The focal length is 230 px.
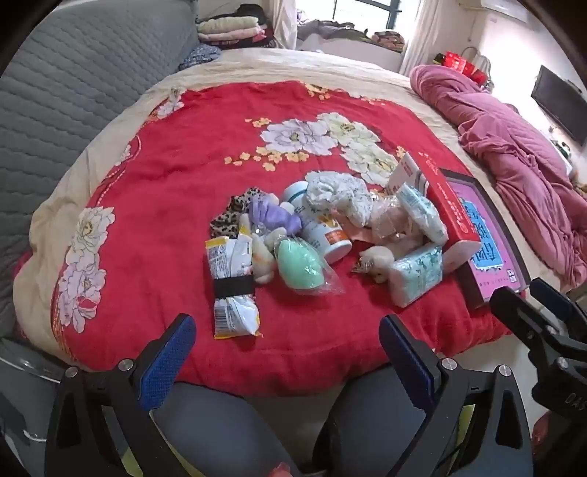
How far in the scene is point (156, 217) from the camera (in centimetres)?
28.3

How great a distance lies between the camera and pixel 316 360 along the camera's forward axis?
0.21m

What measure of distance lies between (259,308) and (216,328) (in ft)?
0.17

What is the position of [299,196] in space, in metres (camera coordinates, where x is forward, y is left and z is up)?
(0.283, -0.013, 0.069)

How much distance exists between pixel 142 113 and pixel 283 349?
73.8cm

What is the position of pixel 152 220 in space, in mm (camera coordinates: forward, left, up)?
(280, 197, 44)

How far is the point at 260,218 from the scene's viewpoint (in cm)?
25.3

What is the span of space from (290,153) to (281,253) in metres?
0.25

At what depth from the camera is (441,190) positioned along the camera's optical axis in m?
0.26

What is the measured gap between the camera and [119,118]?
0.49 metres

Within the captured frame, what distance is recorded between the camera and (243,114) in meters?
0.48

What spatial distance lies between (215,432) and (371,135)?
625 mm

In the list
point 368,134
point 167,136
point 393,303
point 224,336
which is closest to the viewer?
point 224,336

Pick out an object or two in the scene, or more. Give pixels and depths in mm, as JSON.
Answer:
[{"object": "leopard-print cloth", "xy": [229, 216], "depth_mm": 270}, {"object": "red floral blanket", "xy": [183, 176], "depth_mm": 337}, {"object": "purple plush", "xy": [273, 216], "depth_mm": 253}]

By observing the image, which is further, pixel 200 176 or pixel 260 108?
pixel 260 108

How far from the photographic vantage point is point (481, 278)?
0.939 ft

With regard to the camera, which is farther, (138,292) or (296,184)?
(296,184)

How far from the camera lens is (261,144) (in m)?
0.41
